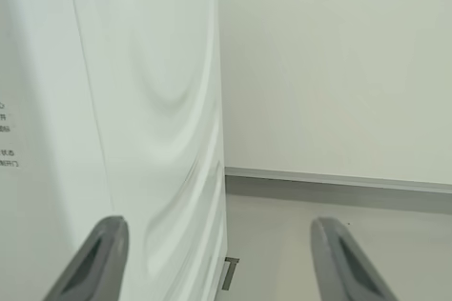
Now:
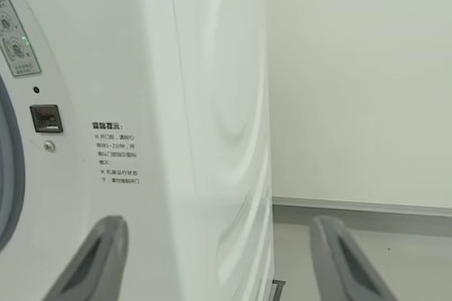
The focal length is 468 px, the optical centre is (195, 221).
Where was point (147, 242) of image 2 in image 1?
[38, 239]
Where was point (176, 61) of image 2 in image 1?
[65, 2]
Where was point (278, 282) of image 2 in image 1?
[232, 259]
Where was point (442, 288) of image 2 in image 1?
[402, 267]
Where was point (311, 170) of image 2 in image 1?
[269, 139]
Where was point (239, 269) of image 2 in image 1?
[179, 255]
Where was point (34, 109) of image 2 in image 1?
out of view
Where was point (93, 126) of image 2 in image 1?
out of view
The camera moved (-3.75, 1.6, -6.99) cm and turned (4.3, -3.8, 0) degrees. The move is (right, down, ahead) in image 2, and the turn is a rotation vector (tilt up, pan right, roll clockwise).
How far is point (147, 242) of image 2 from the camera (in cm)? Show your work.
Match in image 1: (38, 239)
Lens distortion: small
Corrected for the turn = (38, 239) rotated by (-4.3, 3.8, 0) degrees = (71, 274)
Parallax in x = 71 - 147 = -76 px
Pixels from centre = 71 - 195 = -124 px
Depth = (focal length * move right - pixels from centre * move ahead) / parallax = (468 * (-3.75) - (-124) * (-6.99)) / (-76) = (-1755 - 866.76) / (-76) = -2621.76 / (-76) = 34.5 cm
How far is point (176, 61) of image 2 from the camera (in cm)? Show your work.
Match in image 1: (65, 2)
Lens distortion: small
Corrected for the turn = (65, 2) rotated by (-4.3, 3.8, 0) degrees = (101, 46)
Parallax in x = 101 - 176 = -75 px
Pixels from centre = 101 - 195 = -94 px
Depth = (focal length * move right - pixels from centre * move ahead) / parallax = (468 * (-3.75) - (-94) * (-6.99)) / (-75) = (-1755 - 657.06) / (-75) = -2412.06 / (-75) = 32.2 cm
